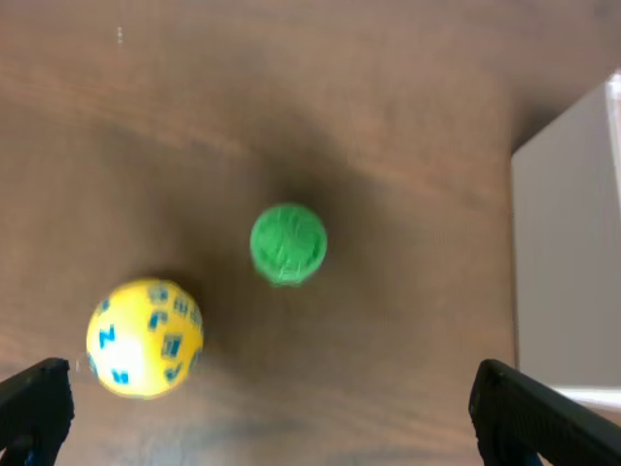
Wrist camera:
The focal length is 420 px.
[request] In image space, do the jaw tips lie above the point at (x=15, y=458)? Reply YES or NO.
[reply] YES.
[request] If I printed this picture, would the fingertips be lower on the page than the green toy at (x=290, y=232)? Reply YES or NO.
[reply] YES.
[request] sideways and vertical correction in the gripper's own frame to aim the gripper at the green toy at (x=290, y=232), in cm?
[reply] Go 1.7 centimetres right and 5.1 centimetres down.
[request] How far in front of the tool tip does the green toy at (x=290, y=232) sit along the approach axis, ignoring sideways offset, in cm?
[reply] Roughly 18.4 centimetres ahead of the tips.
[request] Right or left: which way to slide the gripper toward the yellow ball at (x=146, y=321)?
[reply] Left, no doubt.
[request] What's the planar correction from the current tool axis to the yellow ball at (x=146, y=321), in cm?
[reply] You'd move 6.3 centimetres left and 6.7 centimetres down.
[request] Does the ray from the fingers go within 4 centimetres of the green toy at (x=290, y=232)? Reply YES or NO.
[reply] NO.
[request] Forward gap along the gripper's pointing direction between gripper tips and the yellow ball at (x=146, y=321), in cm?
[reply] Around 10.8 centimetres forward.
